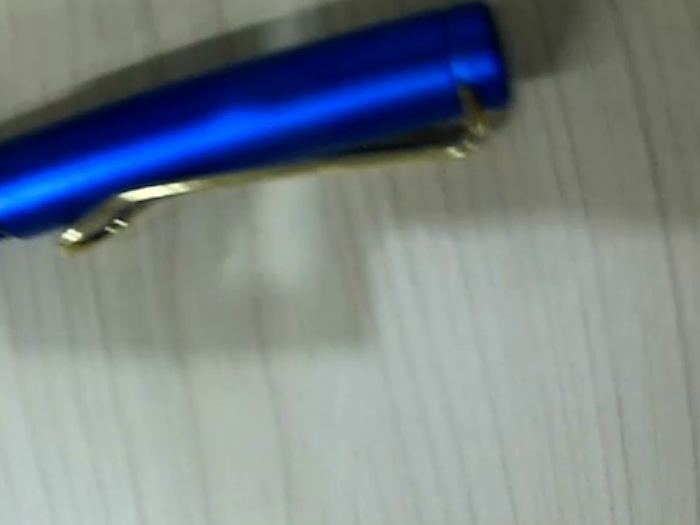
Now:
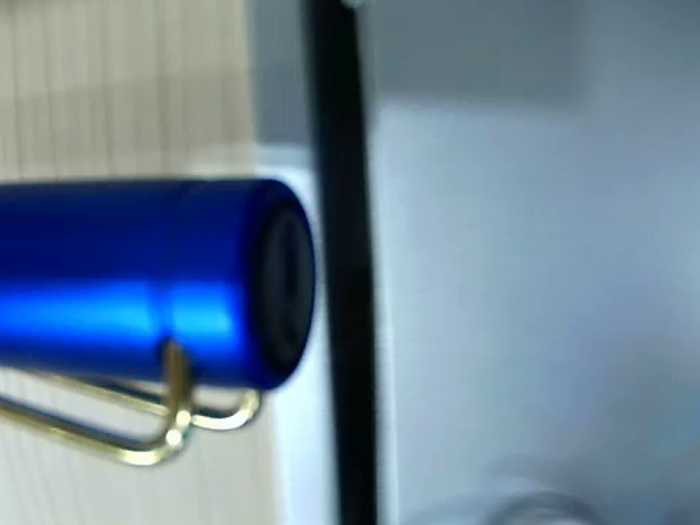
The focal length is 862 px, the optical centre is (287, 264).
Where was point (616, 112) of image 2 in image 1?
out of view
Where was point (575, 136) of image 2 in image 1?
out of view
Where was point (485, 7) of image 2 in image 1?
out of view
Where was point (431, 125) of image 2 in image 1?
out of view
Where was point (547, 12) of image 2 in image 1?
out of view
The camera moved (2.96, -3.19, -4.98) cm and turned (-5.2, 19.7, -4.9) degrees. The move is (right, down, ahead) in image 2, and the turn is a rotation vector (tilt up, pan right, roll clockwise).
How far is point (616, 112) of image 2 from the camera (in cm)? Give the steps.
In image 1: out of view, so can't triangulate
Estimated depth ≈ 12.8 cm
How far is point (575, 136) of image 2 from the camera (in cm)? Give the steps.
In image 1: out of view, so can't triangulate
Estimated depth ≈ 12.8 cm
